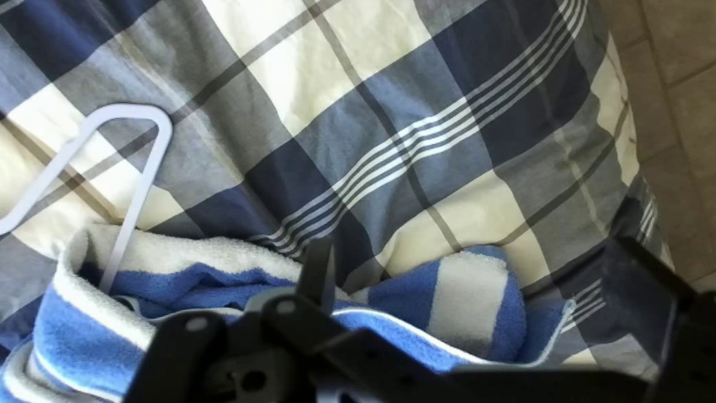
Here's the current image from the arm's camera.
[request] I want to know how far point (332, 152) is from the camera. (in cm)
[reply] 47.5 centimeters.
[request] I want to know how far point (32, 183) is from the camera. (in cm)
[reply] 47.3 centimeters.
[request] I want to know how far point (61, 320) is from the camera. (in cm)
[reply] 46.6 centimeters.
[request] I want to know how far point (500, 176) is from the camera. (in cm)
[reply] 50.1 centimeters.
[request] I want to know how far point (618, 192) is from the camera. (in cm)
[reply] 57.2 centimeters.
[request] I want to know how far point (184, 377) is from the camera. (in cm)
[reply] 9.4 centimeters.
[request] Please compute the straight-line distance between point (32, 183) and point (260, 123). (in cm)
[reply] 21.7 centimeters.
